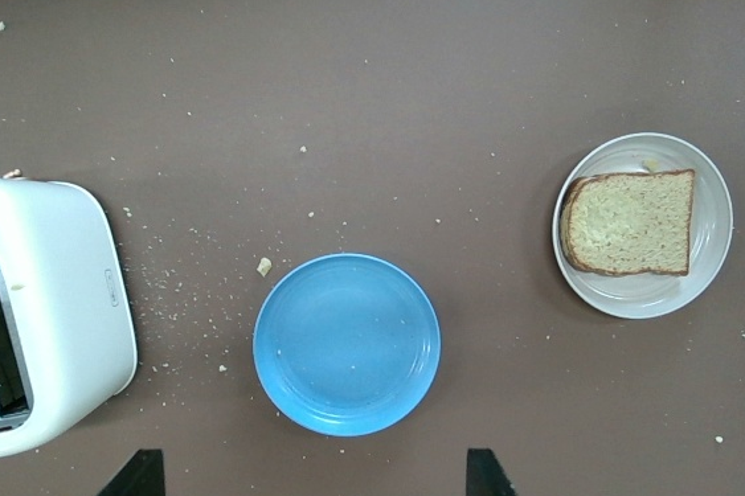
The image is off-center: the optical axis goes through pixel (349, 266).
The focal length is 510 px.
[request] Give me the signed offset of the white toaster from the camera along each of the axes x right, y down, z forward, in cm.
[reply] (-25.0, -1.2, 38.6)
